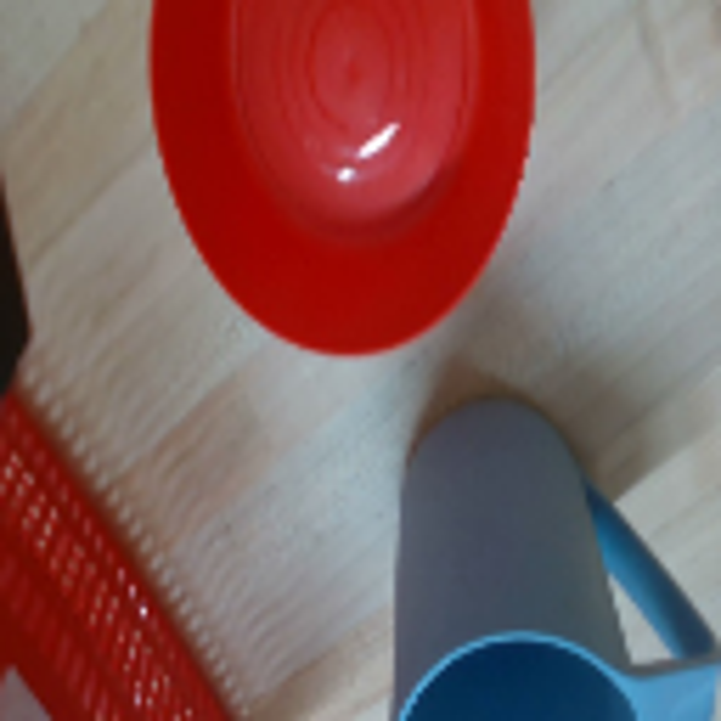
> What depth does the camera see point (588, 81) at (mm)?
236mm
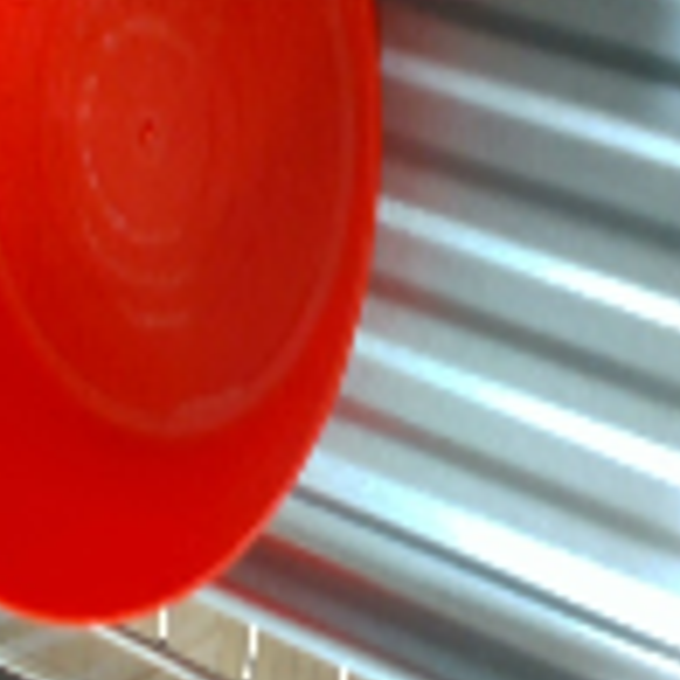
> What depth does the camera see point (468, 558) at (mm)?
280mm
